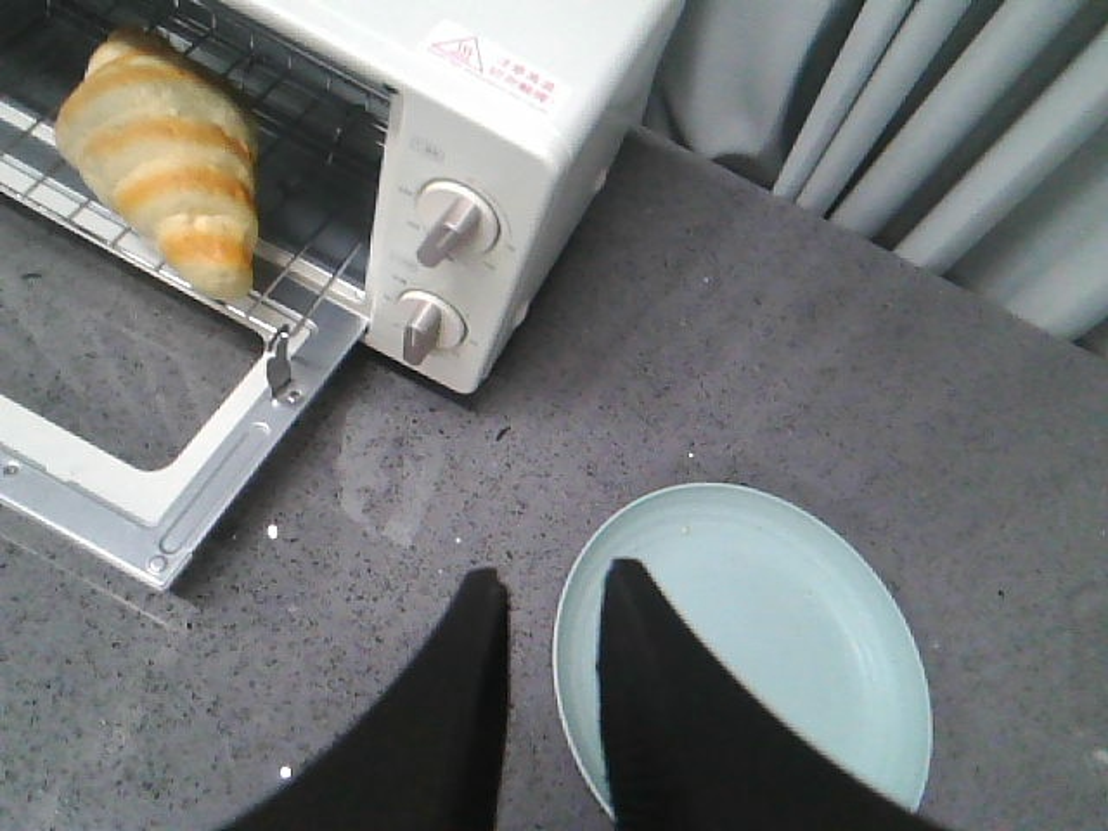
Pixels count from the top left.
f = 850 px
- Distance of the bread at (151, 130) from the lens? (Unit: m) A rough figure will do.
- Approximately 0.37 m.
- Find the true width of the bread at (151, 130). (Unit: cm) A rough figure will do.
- 10 cm
